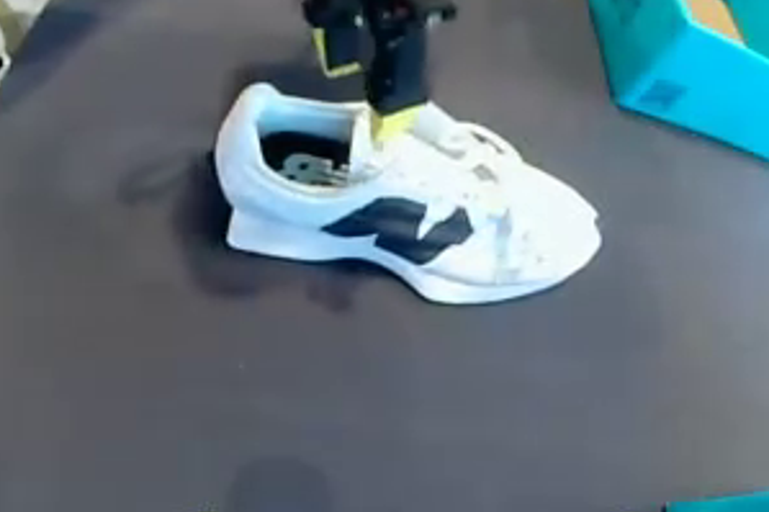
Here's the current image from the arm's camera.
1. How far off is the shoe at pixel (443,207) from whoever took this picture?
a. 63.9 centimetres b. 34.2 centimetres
b.
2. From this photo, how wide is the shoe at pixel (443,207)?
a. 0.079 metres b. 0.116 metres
b.
